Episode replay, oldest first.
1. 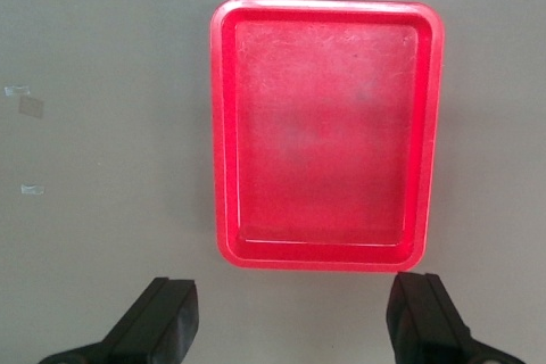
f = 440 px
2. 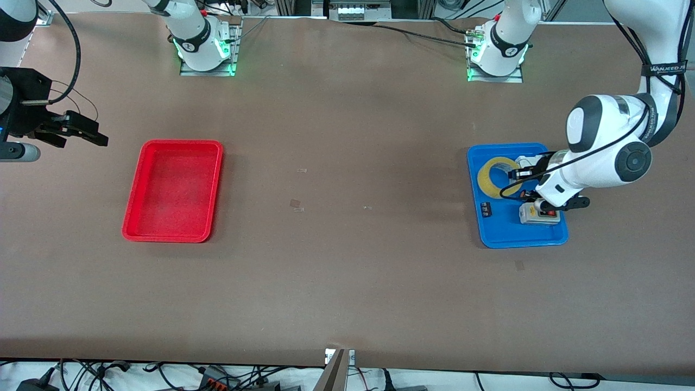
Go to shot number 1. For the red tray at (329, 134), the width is 26.5 centimeters.
